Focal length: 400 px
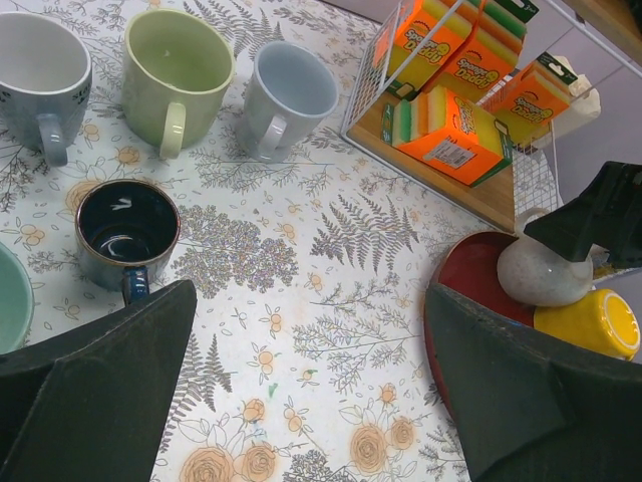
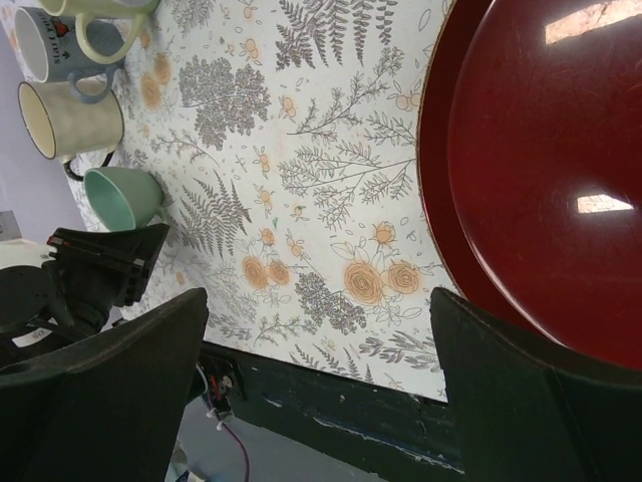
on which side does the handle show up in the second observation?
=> left
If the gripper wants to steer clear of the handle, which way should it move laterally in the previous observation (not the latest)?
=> right
